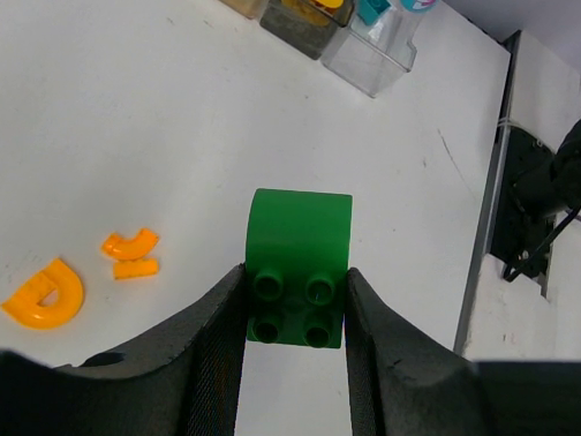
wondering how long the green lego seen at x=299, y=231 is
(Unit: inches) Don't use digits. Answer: two inches
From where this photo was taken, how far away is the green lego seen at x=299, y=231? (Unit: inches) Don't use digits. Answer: five inches
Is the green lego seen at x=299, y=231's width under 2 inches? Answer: yes
